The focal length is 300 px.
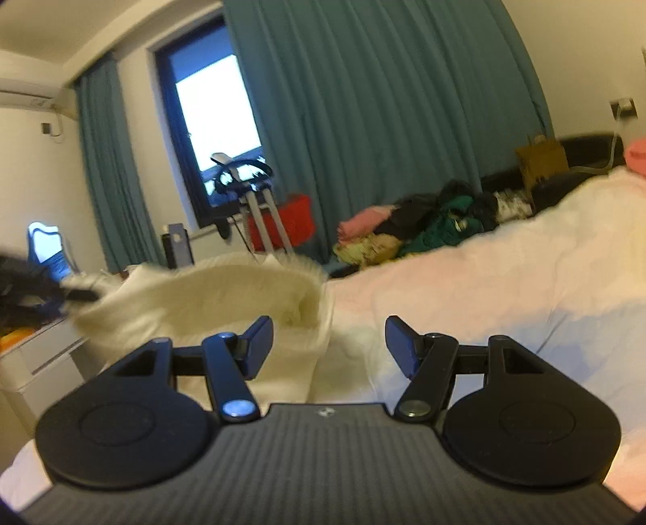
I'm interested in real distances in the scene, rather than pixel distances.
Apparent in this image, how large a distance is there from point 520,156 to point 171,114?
7.483 feet

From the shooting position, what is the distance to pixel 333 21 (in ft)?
4.489

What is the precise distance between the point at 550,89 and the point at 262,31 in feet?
5.794

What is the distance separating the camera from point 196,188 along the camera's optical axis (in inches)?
76.71

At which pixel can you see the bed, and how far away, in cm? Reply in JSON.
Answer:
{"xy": [505, 275], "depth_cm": 40.9}

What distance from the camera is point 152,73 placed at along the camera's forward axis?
1.666 meters

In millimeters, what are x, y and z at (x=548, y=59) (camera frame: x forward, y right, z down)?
(1089, 1241, -1122)

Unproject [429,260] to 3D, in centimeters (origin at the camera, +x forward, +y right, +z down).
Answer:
(54.4, 18.5, 0.7)

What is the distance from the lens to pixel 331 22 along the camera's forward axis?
1.371 m

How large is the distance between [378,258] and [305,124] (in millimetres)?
880

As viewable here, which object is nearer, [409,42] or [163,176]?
[409,42]

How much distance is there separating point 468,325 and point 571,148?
142.9 cm

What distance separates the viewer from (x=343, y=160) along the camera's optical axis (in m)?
1.589

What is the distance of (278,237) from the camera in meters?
1.325

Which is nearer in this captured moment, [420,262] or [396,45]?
[420,262]

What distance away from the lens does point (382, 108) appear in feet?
4.869

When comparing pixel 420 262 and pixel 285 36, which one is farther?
pixel 285 36

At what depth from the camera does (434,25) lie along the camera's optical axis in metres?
1.300
